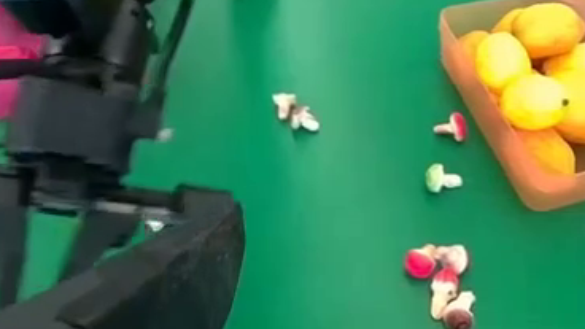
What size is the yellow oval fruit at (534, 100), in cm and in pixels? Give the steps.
Real span ≈ 5.9 cm
Edges: (501, 100), (566, 100)
Span in the image = 566 − 501 = 65 px
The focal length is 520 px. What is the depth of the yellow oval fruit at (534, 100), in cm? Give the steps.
Distance from the camera = focal length × real span ÷ span in the image = 520 × 5.9 ÷ 65 = 47.2 cm
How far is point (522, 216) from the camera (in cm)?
49.6
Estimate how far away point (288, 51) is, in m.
0.650
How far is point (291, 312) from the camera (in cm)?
43.5
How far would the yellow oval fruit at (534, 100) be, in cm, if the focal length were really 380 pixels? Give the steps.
Distance from the camera = focal length × real span ÷ span in the image = 380 × 5.9 ÷ 65 = 34.5 cm
